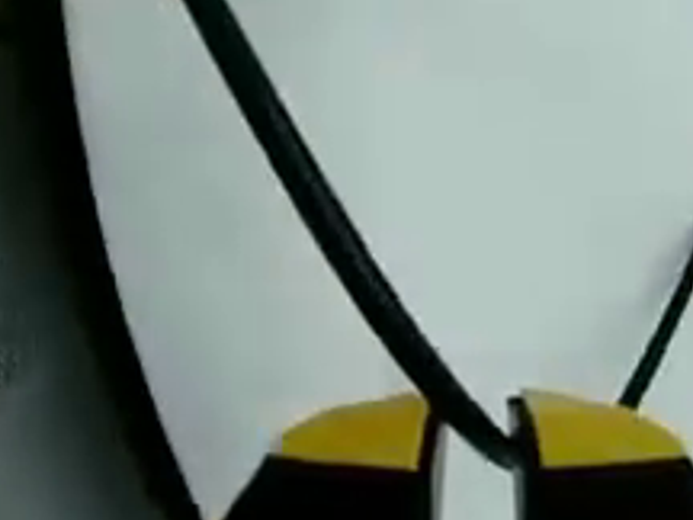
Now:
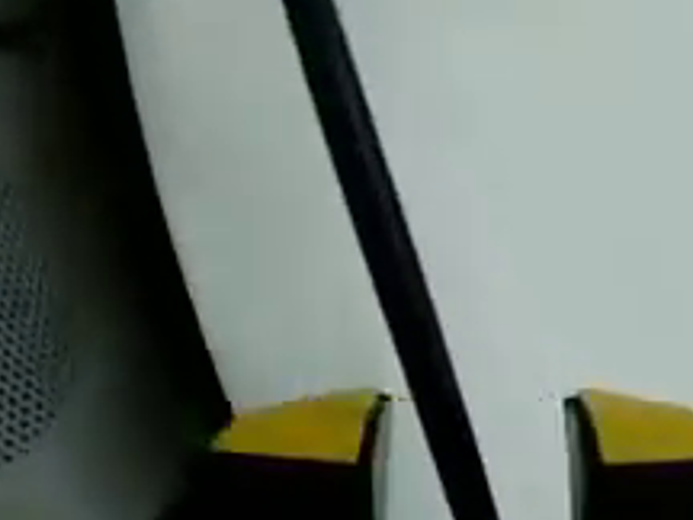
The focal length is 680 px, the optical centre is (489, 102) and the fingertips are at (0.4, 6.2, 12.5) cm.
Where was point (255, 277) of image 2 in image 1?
[183, 287]
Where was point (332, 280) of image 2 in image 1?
[256, 298]
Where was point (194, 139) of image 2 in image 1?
[127, 157]
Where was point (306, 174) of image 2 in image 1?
[241, 200]
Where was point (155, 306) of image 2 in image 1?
[90, 309]
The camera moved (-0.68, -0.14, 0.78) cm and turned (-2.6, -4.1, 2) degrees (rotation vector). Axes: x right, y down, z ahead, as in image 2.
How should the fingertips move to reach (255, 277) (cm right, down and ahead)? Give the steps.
Match in image 1: (183, 287)
Lens distortion: too large to triangulate
Depth ≈ 16.7 cm
Right of the camera ≈ -6.2 cm
Down from the camera ≈ 4.6 cm
From the fingertips = (right, down, depth) - fingertips = (-6.2, 4.6, 16.7) - (0.4, 6.2, 12.5) = (-6.6, -1.6, 4.2) cm
Would closing now pinch that exact spot? no
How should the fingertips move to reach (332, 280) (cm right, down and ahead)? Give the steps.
Match in image 1: (256, 298)
Lens distortion: too large to triangulate
Depth ≈ 17.3 cm
Right of the camera ≈ -4.2 cm
Down from the camera ≈ 4.8 cm
From the fingertips = (right, down, depth) - fingertips = (-4.2, 4.8, 17.3) - (0.4, 6.2, 12.5) = (-4.6, -1.4, 4.8) cm
Would closing now pinch that exact spot? no
